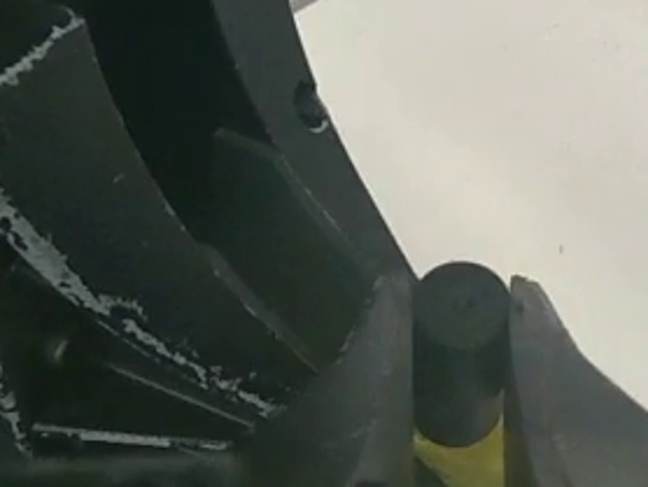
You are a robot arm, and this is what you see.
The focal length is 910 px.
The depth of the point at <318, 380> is 4 in.
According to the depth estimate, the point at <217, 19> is 5 in from the camera.
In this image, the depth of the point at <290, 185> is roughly 6 in.
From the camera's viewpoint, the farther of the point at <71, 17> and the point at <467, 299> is the point at <467, 299>.
